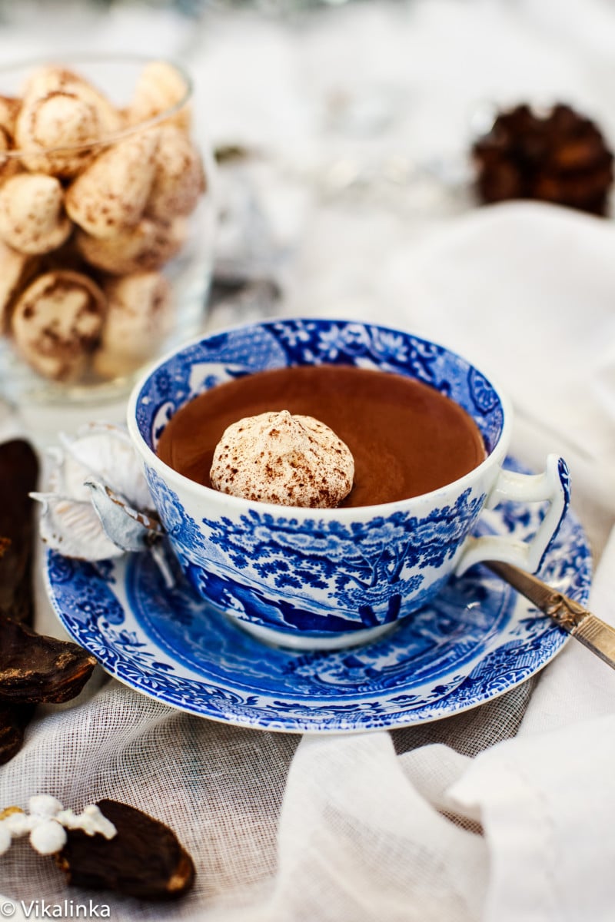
[request] Find the depth of the dark wooden bark piece near x=128, y=857. A rough figure will do.
[reply] Around 28 centimetres.
[request] I want to know how far the blue and white saucer near x=319, y=684 is from the camera. A rough figure will do.
[reply] Around 32 centimetres.
[request] Compare the depth of the teacup near x=337, y=539 and the hot chocolate near x=357, y=412; which is closer to the camera?
[reply] The teacup.
[request] What is the distance between the camera and the teacup rim near x=311, y=512? A rough figure will do.
[reply] Around 30 centimetres.
[request] In this picture, how far from the camera is the surface at x=84, y=578? A rough figure will do.
[reply] Around 35 centimetres.
[request] Compute the norm of the vector from the dark wooden bark piece near x=128, y=857 to the blue and white saucer near x=319, y=684. A rough figure will do.
[reply] Around 7 centimetres.
[request] Say how far the teacup rim near x=311, y=512 is from the teacup near x=337, y=539. A rough figure will do.
[reply] Around 1 centimetre.
[request] So how far away from us is the pile of meringue near x=283, y=461 in this picture? A rough figure will do.
[reply] Around 32 centimetres.
